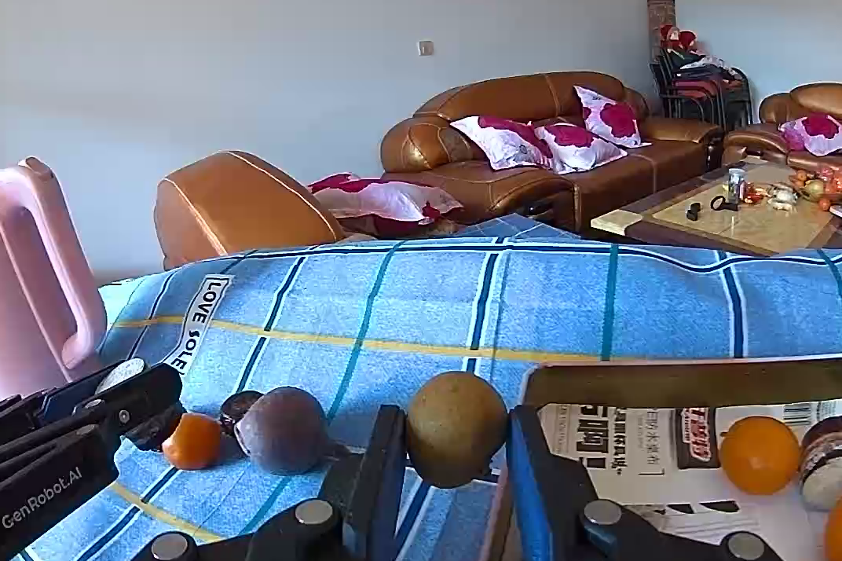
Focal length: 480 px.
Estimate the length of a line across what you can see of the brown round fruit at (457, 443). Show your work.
True size ≈ 2.9 cm
Opposite edges: (456, 371), (458, 486)
Size in pixels = √((458 - 456)² + (486 - 371)²) = 115 px
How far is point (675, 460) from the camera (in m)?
0.21
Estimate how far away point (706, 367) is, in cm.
21.0
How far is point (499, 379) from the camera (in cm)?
27.5
